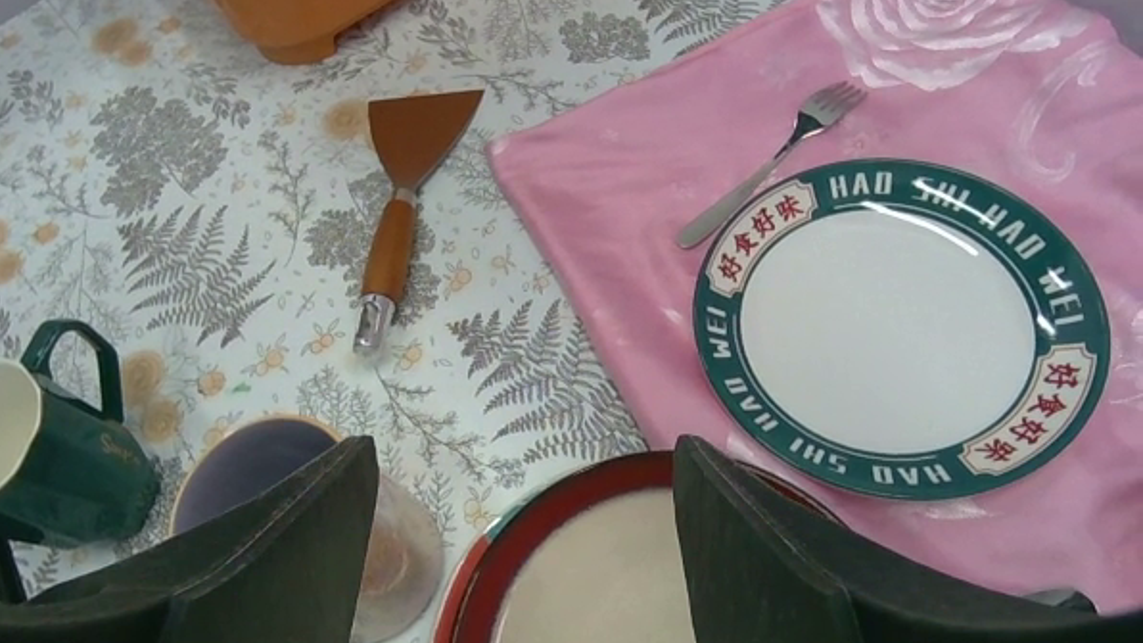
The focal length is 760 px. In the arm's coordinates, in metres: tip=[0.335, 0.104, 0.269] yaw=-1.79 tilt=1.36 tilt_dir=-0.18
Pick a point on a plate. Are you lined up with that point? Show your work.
Plate: pixel (902, 329)
Spot straight below the gripper: (616, 627)
Error right in the image ≈ 0.158 m
Error up in the image ≈ 0.149 m
Image right, in the arm's axes = (cos(yaw), sin(yaw)) = (cos(-1.79), sin(-1.79)) = (-0.217, -0.976)
Image up, in the arm's axes = (-sin(yaw), cos(yaw)) = (0.976, -0.217)
Move = error right × image right + error up × image up = 0.158 × (-0.217, -0.976) + 0.149 × (0.976, -0.217) = (0.111, -0.187) m
Target = tip + move = (0.335, 0.104) + (0.111, -0.187) = (0.446, -0.083) m
Distance to move = √(0.111² + (-0.187)²) = 0.217 m
Lined up (within 0.02 m)? 0.217 ≥ 0.02, so no
